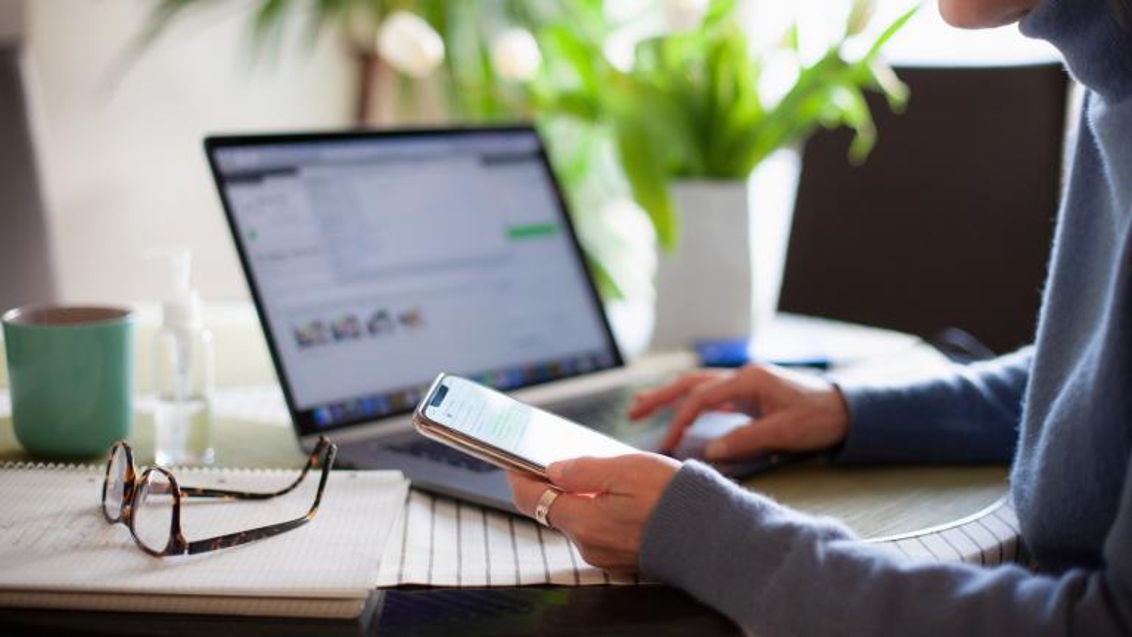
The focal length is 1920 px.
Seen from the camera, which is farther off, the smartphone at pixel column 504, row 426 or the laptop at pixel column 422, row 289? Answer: The laptop
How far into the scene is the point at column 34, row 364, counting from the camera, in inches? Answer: About 50 inches
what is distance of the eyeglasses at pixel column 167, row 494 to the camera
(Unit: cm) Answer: About 116 centimeters
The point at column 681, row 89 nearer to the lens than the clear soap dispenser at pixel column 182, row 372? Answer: No
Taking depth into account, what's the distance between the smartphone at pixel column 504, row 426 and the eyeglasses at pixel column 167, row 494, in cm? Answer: About 21 centimeters
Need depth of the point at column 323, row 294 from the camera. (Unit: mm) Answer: About 1396 millimeters
